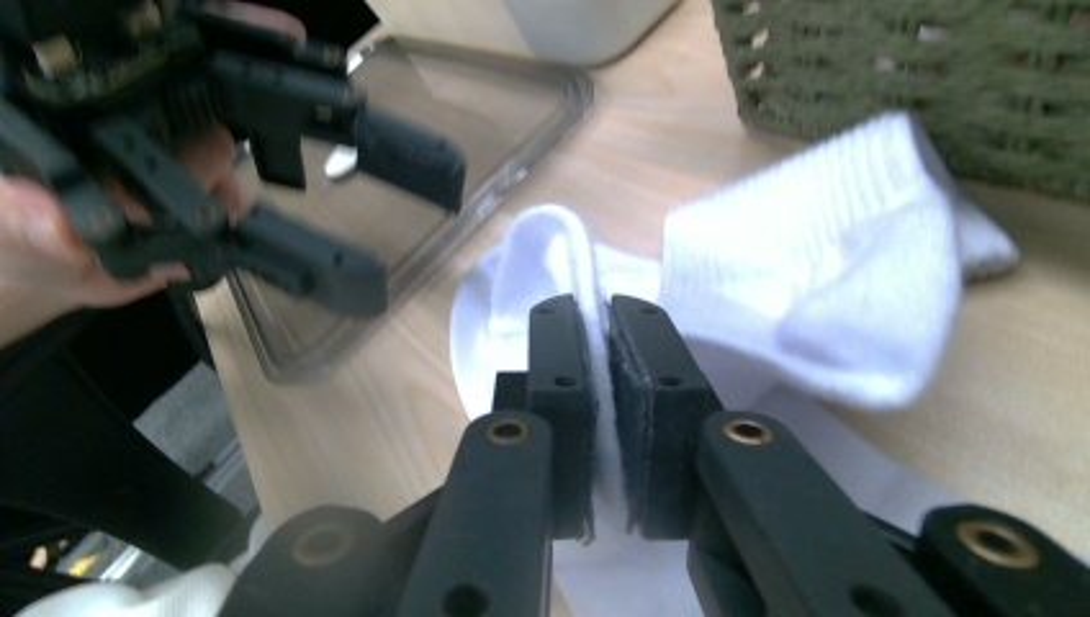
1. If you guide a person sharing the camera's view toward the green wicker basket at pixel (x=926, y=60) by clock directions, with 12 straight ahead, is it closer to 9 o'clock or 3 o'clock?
3 o'clock
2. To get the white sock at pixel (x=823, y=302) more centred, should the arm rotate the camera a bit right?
yes
